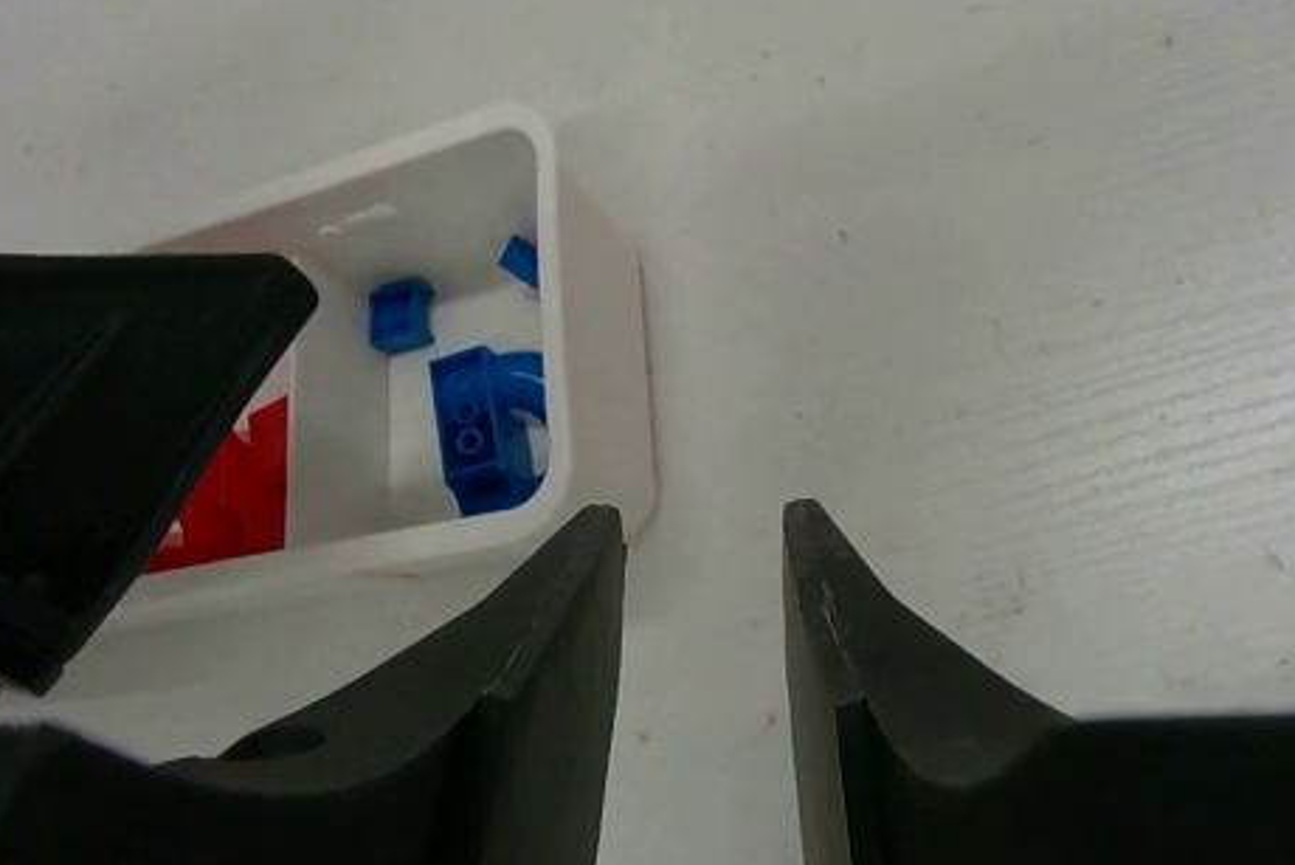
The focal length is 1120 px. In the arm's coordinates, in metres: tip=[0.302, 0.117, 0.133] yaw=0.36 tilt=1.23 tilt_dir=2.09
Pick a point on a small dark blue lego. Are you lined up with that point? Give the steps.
Small dark blue lego: pixel (401, 305)
Going straight down, the gripper lands at: (922, 615)
Error right in the picture ≈ -0.139 m
Error up in the picture ≈ 0.091 m
Picture right, in the arm's axes = (cos(yaw), sin(yaw)) = (cos(0.36), sin(0.36)) = (0.936, 0.352)
Picture up, in the arm's axes = (-sin(yaw), cos(yaw)) = (-0.352, 0.936)
Move = error right * picture right + error up * picture up = -0.139 * (0.936, 0.352) + 0.091 * (-0.352, 0.936) = (-0.162, 0.036) m
Goal = tip + move = (0.302, 0.117) + (-0.162, 0.036) = (0.140, 0.153) m
Length of the move = sqrt((-0.162)^2 + 0.036^2) = 0.166 m
Lined up (within 0.02 m)? 0.166 >= 0.02, so no
